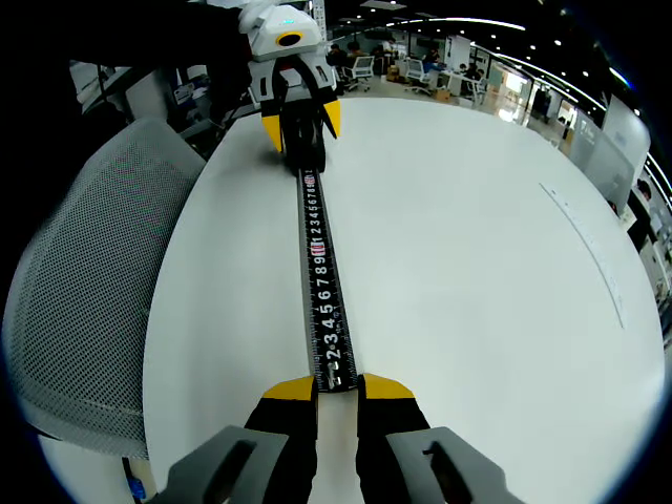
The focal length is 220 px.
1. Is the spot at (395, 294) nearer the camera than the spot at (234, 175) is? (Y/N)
Y
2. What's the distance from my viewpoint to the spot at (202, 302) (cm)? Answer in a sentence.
Its depth is about 16.0 cm.
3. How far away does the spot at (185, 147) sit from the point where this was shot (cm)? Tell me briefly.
Estimated at 28.1 cm.
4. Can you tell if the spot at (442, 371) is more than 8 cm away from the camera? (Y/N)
Y
